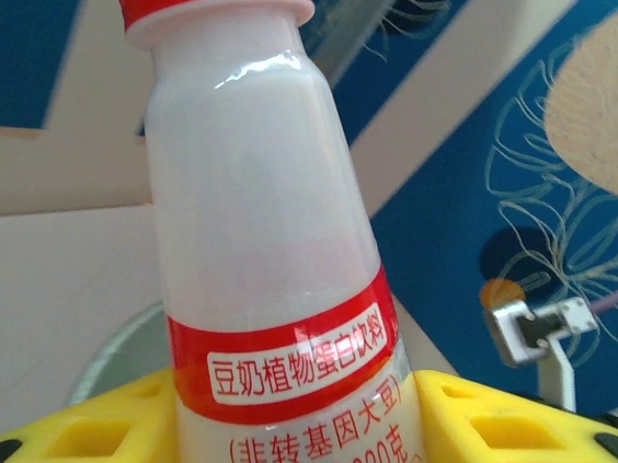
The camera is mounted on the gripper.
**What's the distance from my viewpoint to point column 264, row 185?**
About 66 mm.

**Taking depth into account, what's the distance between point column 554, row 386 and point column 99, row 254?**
About 552 mm.

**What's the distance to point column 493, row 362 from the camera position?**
About 645 mm.

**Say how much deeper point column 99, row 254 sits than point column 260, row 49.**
About 519 mm.

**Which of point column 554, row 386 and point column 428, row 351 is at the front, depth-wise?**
Point column 554, row 386.

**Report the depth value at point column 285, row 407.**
About 63 mm.

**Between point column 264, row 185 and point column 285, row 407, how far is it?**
About 33 mm.

